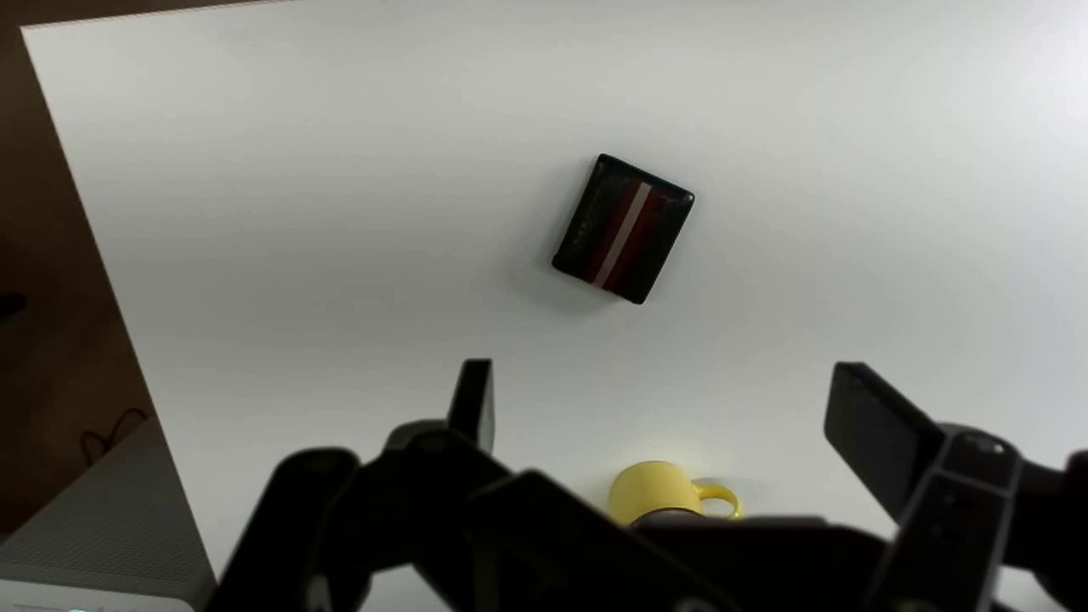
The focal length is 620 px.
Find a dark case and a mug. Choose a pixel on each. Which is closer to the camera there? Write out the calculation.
Dark case: at (632, 211), depth ≈ 52.0 cm
Mug: at (655, 487), depth ≈ 59.0 cm
Depths: 52.0 < 59.0
Closer to the camera: dark case
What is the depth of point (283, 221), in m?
0.54
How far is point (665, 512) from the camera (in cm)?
55.2
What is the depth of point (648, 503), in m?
0.57
